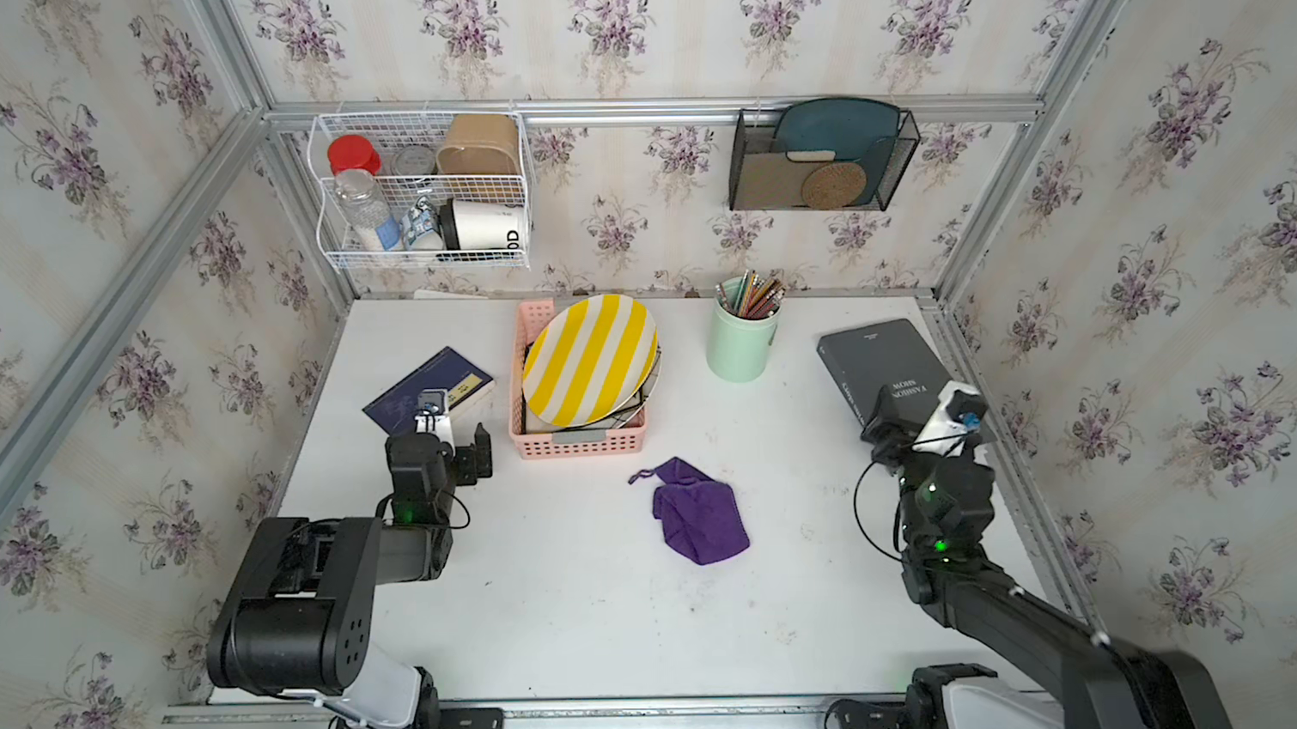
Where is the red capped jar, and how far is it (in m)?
(344, 153), 0.933 m
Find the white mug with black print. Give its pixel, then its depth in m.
(463, 223), 0.939 m
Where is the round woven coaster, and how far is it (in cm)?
(827, 185), 99.1 cm
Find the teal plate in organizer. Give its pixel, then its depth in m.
(813, 130), 0.939 m
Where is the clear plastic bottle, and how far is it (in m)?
(361, 204), 0.876 m
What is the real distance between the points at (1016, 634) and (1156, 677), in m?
0.10
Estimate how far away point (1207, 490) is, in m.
0.74
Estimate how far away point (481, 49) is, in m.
0.92
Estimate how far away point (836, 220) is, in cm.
115.9
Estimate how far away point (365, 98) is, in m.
0.97
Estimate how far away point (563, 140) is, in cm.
104.1
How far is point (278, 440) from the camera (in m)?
1.02
